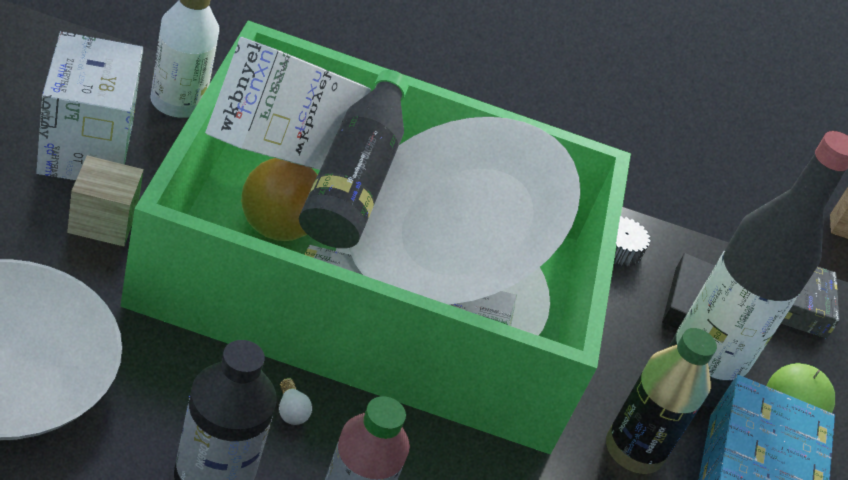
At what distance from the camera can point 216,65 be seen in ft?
9.45

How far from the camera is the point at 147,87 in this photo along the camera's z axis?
1.37 m

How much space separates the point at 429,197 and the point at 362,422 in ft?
0.92

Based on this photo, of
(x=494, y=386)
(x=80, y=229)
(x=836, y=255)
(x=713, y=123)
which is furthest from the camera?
(x=713, y=123)

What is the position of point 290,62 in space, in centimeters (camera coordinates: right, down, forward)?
(-11.2, -14.9, 110.0)

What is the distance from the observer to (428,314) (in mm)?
1077

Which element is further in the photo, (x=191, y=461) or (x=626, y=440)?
(x=626, y=440)

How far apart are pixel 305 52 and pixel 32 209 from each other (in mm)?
300

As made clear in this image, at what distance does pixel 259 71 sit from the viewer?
3.557ft

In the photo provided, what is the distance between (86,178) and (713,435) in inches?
24.10

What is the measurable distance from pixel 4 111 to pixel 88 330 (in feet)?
1.02

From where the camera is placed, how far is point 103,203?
3.830ft

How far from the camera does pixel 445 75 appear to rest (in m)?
3.07

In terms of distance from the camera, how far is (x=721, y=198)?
9.871ft

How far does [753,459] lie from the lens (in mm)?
1127

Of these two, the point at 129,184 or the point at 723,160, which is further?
the point at 723,160

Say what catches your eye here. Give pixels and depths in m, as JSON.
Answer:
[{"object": "plate", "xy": [469, 209], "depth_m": 1.184}, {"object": "block", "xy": [104, 200], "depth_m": 1.165}]

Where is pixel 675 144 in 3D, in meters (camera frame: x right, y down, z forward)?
(0.597, -0.227, 3.114)
